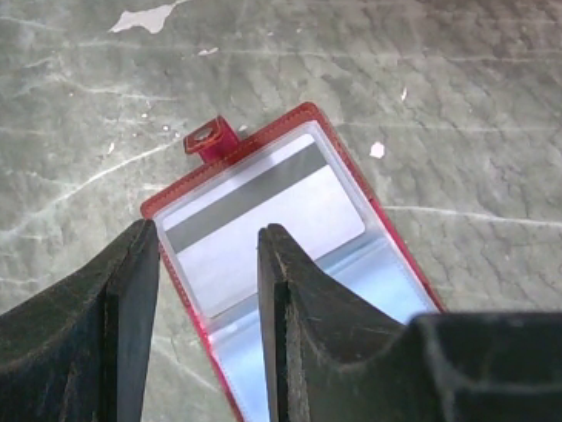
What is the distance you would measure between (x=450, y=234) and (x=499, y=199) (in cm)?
2.6

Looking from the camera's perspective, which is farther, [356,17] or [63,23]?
[63,23]

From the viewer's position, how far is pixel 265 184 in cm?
29.2

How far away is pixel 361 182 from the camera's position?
0.937ft

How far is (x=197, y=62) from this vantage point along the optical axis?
12.54 inches

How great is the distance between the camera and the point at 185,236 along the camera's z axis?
29.6 centimetres

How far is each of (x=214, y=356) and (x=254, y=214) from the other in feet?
0.223

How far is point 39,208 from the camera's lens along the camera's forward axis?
32.6cm

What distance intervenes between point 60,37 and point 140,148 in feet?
0.298

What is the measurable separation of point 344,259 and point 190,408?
0.334 ft

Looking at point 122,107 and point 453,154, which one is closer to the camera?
point 453,154

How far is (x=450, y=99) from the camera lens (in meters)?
0.287

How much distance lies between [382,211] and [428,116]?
0.050m

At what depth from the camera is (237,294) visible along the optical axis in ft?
0.937

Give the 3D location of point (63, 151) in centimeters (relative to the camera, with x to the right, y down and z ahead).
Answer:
(-12.1, -3.3, 32.8)

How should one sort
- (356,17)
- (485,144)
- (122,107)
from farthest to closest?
(122,107) > (356,17) > (485,144)

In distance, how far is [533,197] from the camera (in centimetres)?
27.3

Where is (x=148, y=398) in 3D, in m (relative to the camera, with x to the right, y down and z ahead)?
(-0.064, 0.090, 0.296)

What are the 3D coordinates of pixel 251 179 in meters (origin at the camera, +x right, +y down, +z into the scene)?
(-0.014, -0.016, 0.294)

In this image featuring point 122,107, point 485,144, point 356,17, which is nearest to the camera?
point 485,144

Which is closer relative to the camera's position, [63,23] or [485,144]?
[485,144]

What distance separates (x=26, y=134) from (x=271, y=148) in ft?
0.485

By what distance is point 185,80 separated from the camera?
1.045 feet
